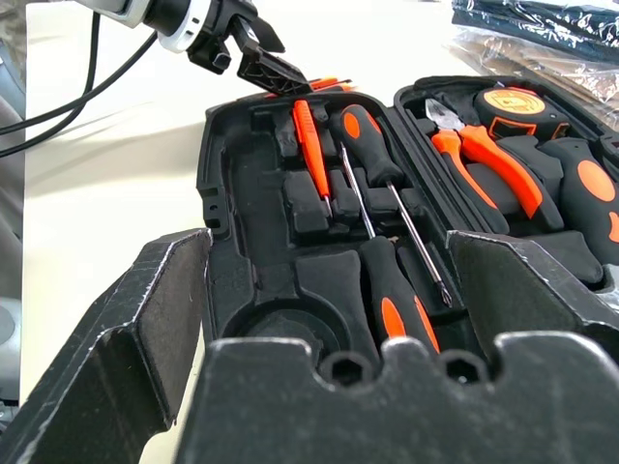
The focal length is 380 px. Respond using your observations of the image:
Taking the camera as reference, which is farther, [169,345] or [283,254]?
[283,254]

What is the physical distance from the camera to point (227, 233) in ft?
0.69

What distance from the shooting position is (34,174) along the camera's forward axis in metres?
0.29

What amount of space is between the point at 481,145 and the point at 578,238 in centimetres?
9.0

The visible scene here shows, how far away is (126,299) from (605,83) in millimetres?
415

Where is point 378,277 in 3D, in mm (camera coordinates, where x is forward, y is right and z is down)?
(196, 39, 24)

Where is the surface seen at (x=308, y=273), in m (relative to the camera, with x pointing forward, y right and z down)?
(0.197, 0.003, 0.021)

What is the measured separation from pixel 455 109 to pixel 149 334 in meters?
0.31

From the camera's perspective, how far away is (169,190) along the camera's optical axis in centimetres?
27.7

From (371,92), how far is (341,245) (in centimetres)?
20.8

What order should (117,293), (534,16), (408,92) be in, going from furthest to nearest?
1. (534,16)
2. (408,92)
3. (117,293)

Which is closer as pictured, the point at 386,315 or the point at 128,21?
the point at 386,315

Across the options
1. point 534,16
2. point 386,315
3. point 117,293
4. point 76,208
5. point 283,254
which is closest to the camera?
point 117,293

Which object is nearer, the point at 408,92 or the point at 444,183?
the point at 444,183

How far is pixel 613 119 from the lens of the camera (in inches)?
11.99

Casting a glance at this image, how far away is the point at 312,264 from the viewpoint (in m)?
0.20

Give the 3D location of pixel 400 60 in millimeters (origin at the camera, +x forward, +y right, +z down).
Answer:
(423, 110, -192)

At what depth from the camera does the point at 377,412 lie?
0.04 meters

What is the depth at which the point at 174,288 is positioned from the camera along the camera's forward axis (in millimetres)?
72

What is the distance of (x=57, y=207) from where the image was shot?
0.876 ft

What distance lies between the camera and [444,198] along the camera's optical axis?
9.15 inches

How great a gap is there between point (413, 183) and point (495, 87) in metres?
0.15

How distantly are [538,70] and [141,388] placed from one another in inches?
16.44
